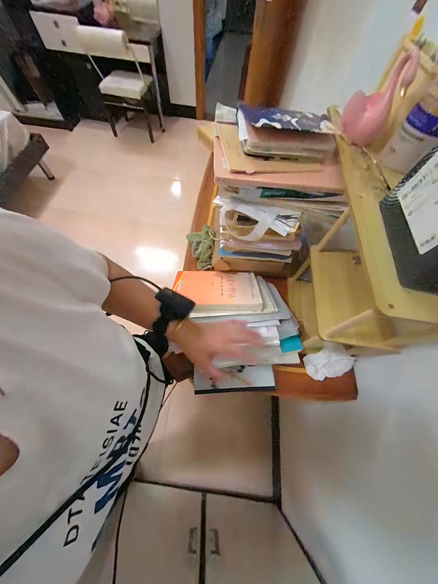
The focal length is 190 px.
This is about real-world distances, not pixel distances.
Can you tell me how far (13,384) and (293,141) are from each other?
545 millimetres

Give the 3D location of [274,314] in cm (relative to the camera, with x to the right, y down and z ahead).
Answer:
(14.3, 5.6, 49.4)

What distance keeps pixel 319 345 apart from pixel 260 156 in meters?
0.48

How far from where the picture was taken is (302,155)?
0.41m

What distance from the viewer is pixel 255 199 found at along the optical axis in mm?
435

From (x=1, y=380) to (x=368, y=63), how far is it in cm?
182.2

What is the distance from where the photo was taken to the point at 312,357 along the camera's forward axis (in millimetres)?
515

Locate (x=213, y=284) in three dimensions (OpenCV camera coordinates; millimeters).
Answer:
(-14, -20, 544)

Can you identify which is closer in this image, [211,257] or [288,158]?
[288,158]

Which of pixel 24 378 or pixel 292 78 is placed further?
pixel 292 78

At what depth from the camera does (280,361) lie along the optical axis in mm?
473

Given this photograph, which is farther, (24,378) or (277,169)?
(277,169)

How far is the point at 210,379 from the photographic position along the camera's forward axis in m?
0.47

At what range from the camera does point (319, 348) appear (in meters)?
0.52

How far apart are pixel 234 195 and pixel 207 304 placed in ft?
0.85

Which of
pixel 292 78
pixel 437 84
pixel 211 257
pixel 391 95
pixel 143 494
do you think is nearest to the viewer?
pixel 437 84

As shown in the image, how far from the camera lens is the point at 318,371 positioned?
1.640ft

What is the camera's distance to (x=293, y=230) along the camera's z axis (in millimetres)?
423

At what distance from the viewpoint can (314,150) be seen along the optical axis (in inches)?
16.09

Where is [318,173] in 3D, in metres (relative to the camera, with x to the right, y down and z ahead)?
(0.219, -0.262, 0.427)

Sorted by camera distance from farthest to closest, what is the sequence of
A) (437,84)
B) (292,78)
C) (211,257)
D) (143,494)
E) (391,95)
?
1. (292,78)
2. (143,494)
3. (211,257)
4. (391,95)
5. (437,84)

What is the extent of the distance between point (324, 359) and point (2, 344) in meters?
0.59

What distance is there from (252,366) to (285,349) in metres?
0.09
